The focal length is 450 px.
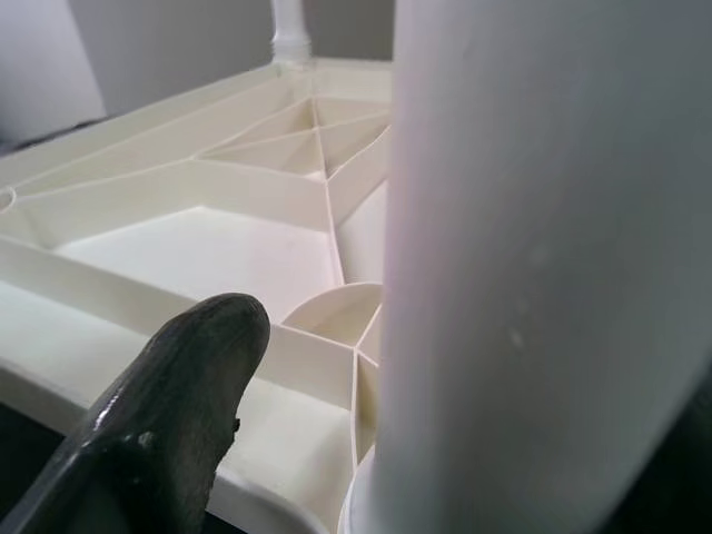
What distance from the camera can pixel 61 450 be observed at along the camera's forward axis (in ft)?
0.190

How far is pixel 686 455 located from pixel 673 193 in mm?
34

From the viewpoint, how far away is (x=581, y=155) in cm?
5.5

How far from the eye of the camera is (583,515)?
0.202 feet

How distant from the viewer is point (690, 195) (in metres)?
0.052

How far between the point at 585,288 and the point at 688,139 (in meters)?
0.021

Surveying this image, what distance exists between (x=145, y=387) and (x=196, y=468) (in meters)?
0.015

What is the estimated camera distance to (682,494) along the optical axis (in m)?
0.056

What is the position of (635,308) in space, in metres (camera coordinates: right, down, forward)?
(0.037, 0.006, 0.058)

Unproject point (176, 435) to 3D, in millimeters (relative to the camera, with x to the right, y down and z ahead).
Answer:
(-24, 24, 61)

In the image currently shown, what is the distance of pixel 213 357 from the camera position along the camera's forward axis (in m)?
0.073

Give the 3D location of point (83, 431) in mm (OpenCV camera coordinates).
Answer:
(-35, 22, 58)

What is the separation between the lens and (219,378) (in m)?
0.073

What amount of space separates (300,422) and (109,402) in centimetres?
7.7

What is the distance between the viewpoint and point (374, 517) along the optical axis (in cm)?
7.6

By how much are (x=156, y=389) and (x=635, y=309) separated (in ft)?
0.215

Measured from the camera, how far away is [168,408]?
6.1 centimetres

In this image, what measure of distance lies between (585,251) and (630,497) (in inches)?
1.33
